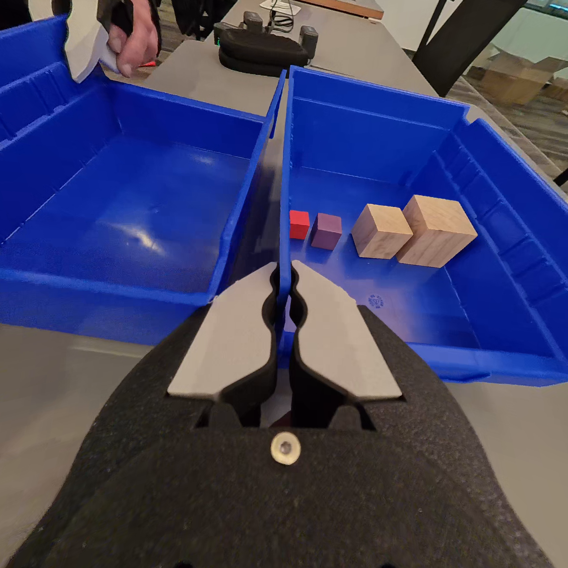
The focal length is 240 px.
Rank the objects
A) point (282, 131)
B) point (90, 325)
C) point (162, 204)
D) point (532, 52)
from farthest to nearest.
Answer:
1. point (532, 52)
2. point (282, 131)
3. point (162, 204)
4. point (90, 325)

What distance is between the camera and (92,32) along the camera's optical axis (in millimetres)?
221

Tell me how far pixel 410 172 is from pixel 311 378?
36.0 cm

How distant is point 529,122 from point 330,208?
14.958 feet

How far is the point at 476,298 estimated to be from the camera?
0.736ft

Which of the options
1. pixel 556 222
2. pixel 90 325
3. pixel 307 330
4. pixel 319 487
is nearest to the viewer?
pixel 319 487

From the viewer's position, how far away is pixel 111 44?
0.246m

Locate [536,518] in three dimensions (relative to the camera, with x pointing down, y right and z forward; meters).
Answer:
(0.152, 0.164, 0.155)

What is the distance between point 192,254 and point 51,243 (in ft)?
0.372

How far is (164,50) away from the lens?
240.5 centimetres

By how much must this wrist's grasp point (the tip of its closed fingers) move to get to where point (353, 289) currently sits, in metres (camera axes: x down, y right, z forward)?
(0.016, 0.065, 0.083)

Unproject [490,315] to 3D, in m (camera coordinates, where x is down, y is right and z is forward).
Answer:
(0.027, 0.182, 0.209)

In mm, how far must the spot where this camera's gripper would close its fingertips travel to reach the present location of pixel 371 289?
122

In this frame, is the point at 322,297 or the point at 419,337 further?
the point at 419,337

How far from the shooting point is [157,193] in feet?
0.841

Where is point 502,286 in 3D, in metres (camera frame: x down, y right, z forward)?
(0.002, 0.187, 0.205)

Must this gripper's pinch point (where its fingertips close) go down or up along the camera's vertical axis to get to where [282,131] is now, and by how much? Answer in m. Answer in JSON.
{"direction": "up", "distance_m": 0.238}

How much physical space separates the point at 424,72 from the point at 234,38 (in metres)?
1.116

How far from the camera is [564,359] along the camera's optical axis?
0.160 meters

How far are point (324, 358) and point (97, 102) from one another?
1.207ft

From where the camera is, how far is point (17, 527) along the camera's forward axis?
117 mm

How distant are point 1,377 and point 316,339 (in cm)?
20.4

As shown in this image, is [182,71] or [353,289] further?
[182,71]

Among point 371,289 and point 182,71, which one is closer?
point 371,289

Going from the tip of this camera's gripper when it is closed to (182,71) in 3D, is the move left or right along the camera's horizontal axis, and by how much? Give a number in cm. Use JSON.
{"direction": "left", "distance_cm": 19.1}

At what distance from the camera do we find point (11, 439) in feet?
0.439

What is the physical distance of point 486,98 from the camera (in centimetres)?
337.2
